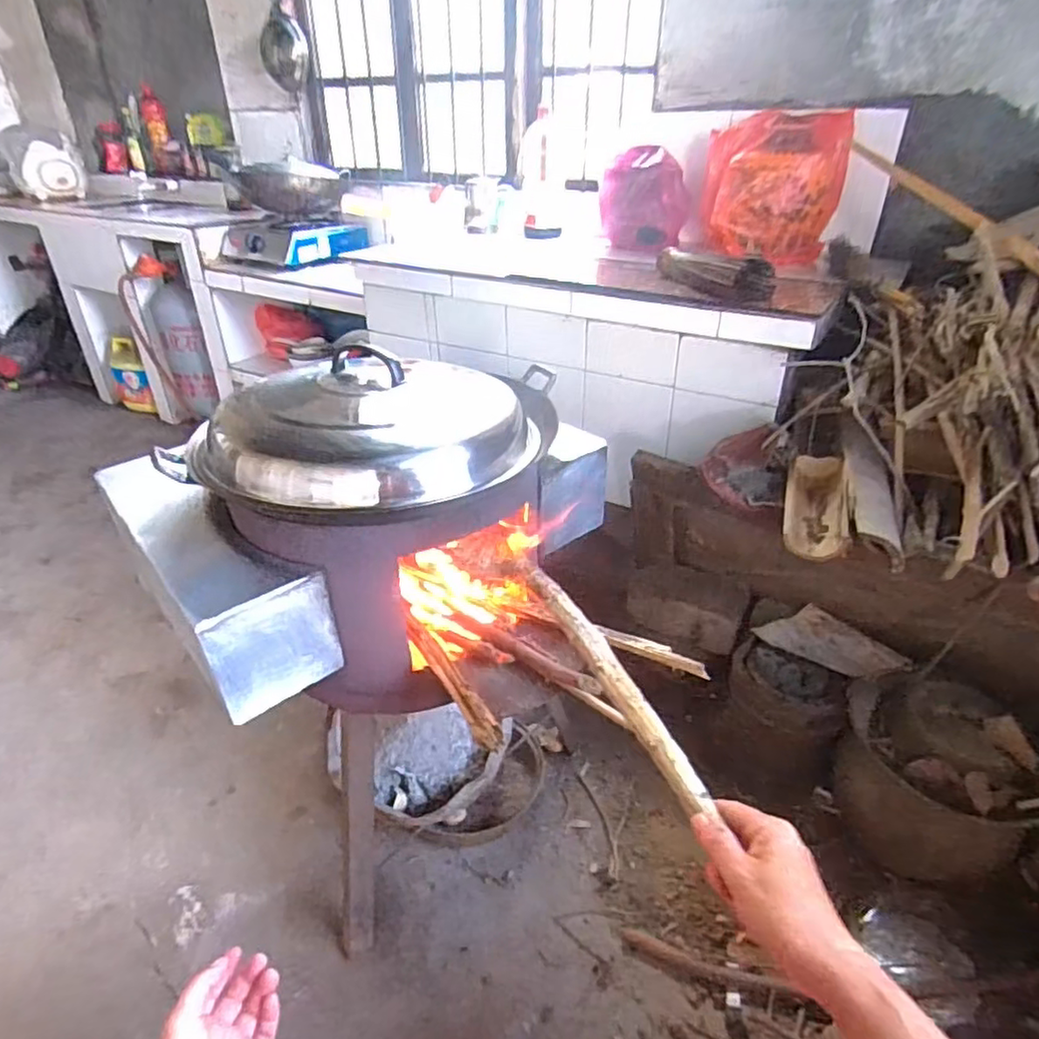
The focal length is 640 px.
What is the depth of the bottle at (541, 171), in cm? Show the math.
Opposite edges: (539, 105), (550, 239)
True size ≈ 36.0 cm
Size in pixels = sqrt((550 - 539)^2 + (239 - 105)^2) = 134 px
Depth = focal length * true size / size in pixels = 640 * 36.0 / 134 = 171.9 cm
